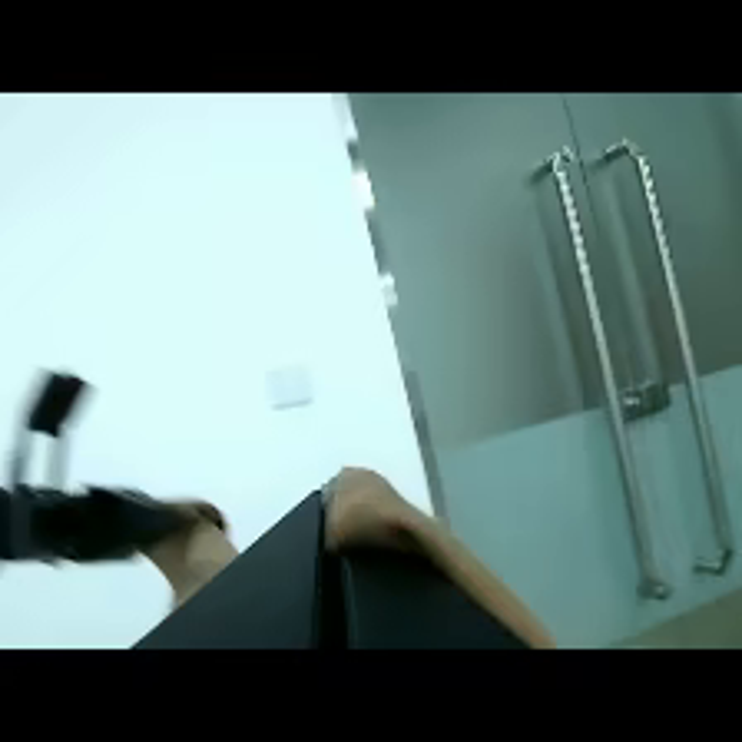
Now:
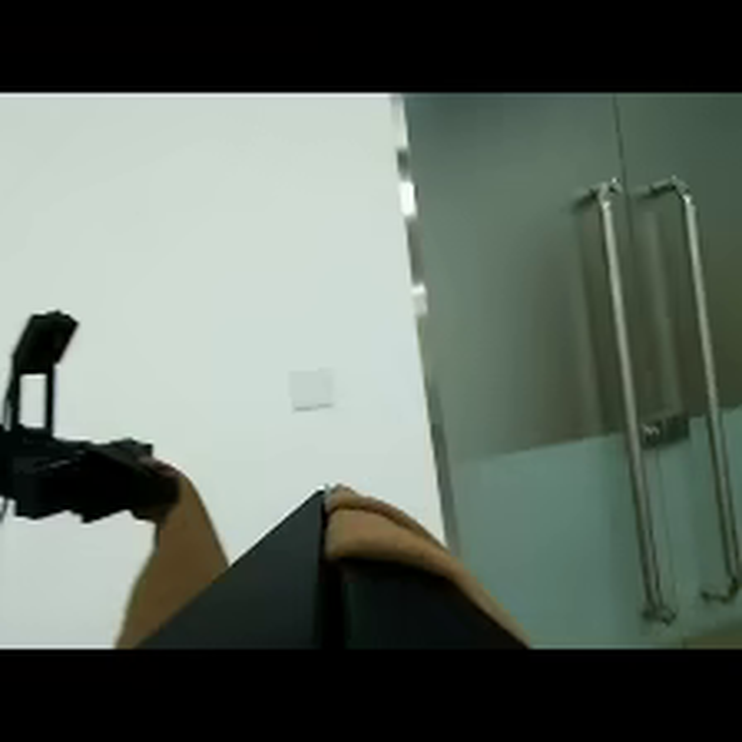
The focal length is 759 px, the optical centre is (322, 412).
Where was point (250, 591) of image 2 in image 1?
on the gripper
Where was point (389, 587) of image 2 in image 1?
on the gripper
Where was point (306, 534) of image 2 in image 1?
on the gripper
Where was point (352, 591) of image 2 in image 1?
on the gripper
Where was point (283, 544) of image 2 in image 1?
on the gripper
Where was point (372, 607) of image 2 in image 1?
on the gripper
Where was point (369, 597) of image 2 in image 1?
on the gripper
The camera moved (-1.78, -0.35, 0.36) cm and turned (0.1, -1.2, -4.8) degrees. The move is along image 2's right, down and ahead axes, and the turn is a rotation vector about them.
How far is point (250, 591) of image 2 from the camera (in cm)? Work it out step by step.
In image 1: it moves with the camera, so can't triangulate
Depth: about 11.6 cm
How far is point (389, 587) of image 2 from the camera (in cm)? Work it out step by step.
In image 1: it moves with the camera, so can't triangulate
Depth: about 11.8 cm
